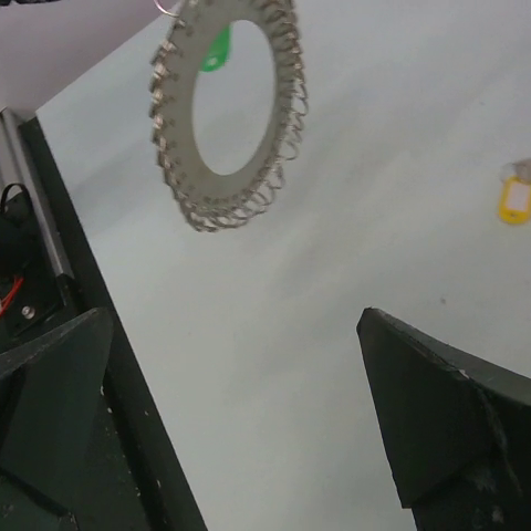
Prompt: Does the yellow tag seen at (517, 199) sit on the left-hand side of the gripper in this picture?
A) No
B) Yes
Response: A) No

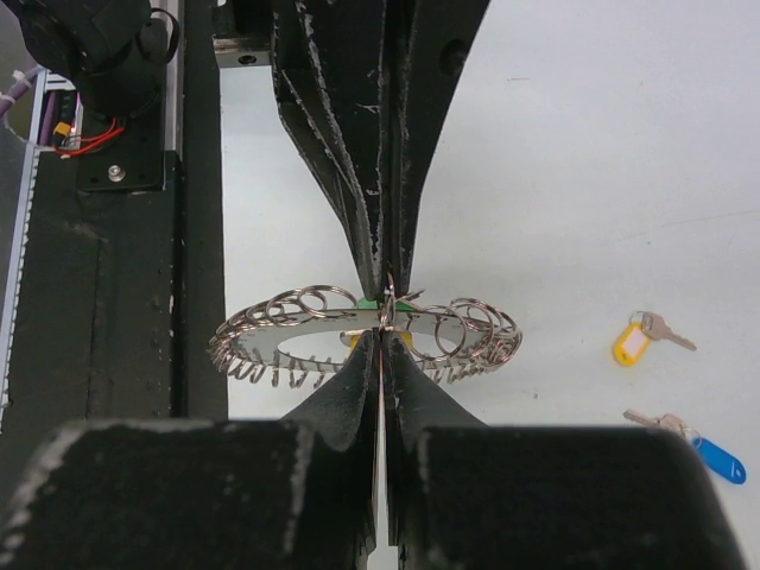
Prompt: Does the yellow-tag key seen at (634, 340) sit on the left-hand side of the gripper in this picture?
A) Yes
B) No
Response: B) No

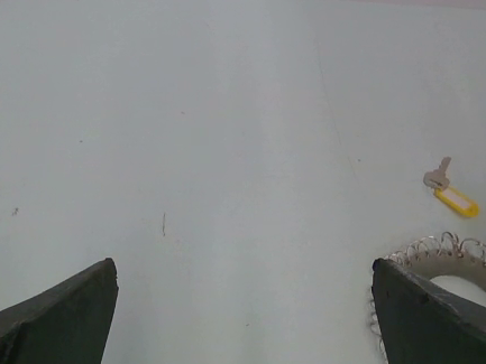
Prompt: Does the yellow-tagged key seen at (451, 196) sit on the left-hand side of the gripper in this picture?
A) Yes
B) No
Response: B) No

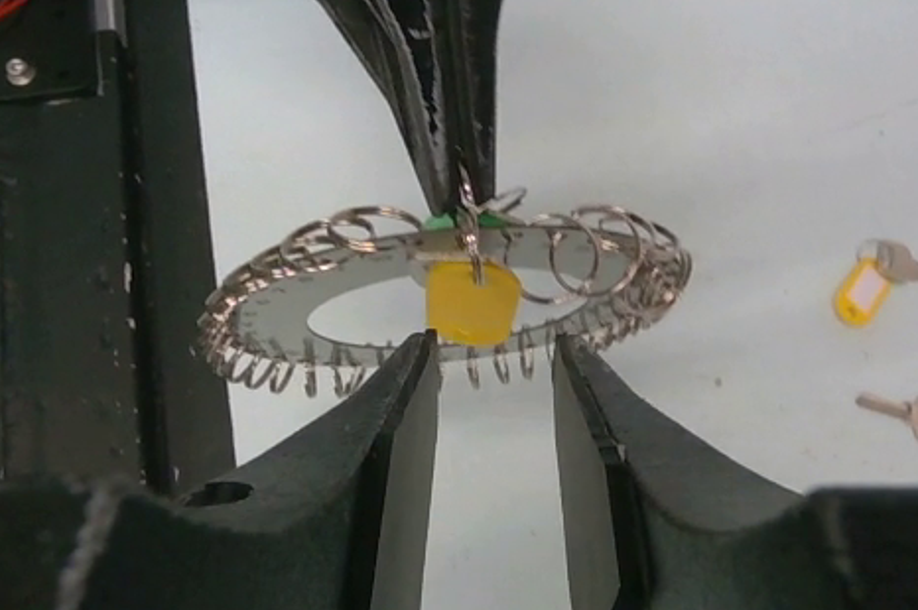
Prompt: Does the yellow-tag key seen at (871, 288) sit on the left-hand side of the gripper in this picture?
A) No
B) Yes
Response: A) No

